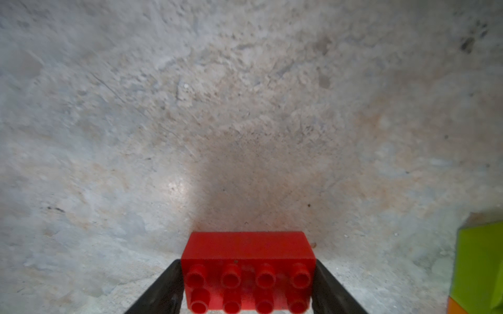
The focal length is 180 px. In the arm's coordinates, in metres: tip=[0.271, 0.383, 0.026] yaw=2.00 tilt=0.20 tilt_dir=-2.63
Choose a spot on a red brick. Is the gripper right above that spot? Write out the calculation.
Red brick: pixel (246, 271)
Spot straight below the gripper: (245, 266)
Error right in the image ≈ 0.001 m
Error up in the image ≈ 0.006 m (measured parallel to the ground, though from here the point appears below the landing spot)
Image right, in the arm's axes = (cos(yaw), sin(yaw)) = (cos(2.00), sin(2.00)) = (-0.416, 0.909)
Image up, in the arm's axes = (-sin(yaw), cos(yaw)) = (-0.909, -0.416)
Move = error right · image right + error up · image up = 0.001 · (-0.416, 0.909) + 0.006 · (-0.909, -0.416) = (-0.006, -0.002) m
New position = tip + move = (0.271, 0.383) + (-0.006, -0.002) = (0.265, 0.381) m
Length of the move = √((-0.006)² + (-0.002)²) = 0.006 m
Lined up (within 0.02 m)? 0.006 < 0.02, so yes
